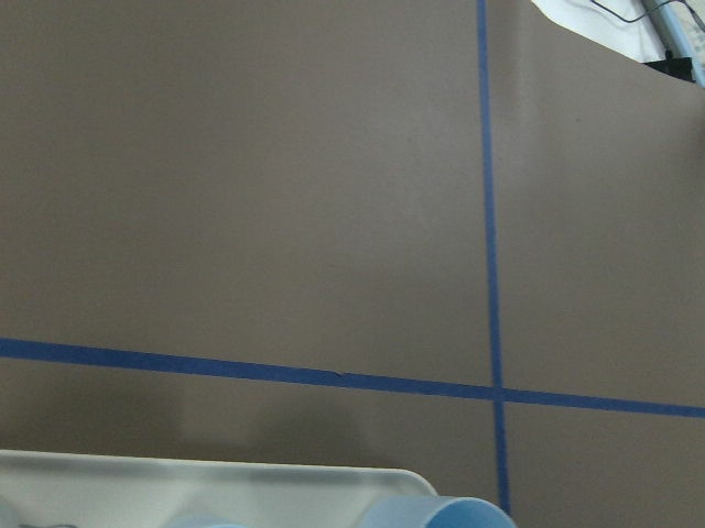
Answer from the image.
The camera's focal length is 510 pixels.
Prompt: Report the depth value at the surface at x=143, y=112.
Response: 34.0 centimetres

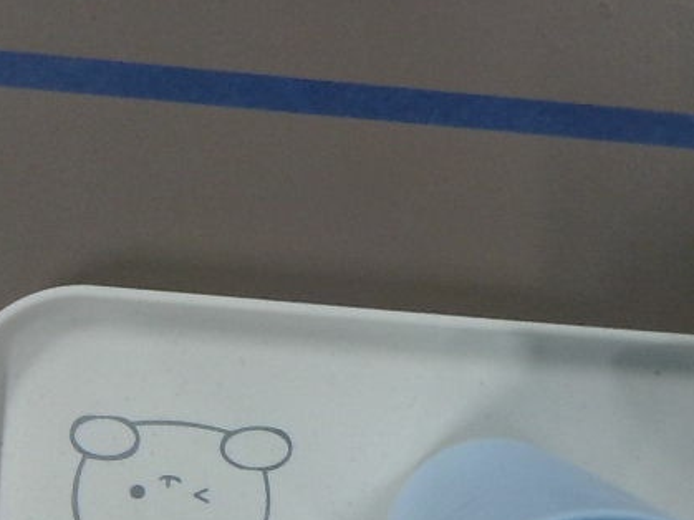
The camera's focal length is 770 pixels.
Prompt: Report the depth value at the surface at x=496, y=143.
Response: 21.7 centimetres

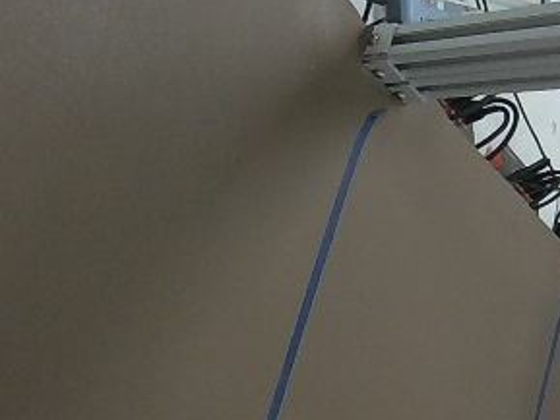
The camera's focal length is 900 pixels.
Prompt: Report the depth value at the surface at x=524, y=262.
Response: 88.8 centimetres

